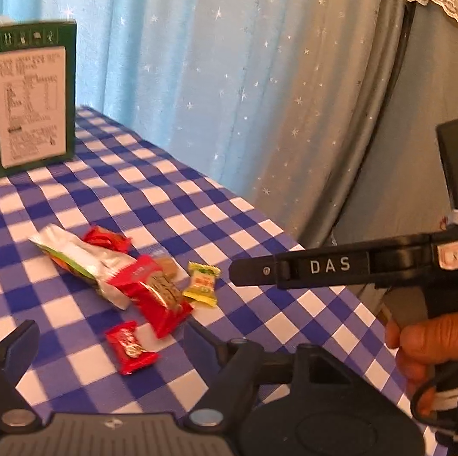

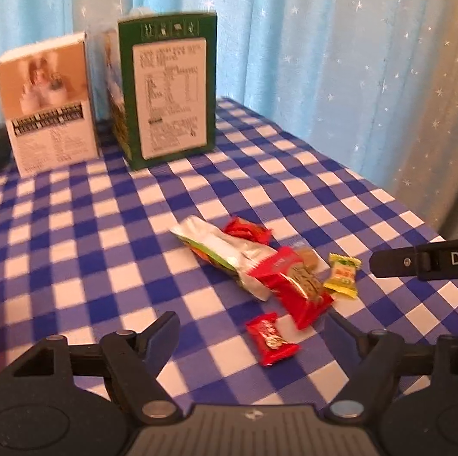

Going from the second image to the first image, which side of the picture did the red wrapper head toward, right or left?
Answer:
Left.
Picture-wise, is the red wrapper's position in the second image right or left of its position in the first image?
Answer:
Right.
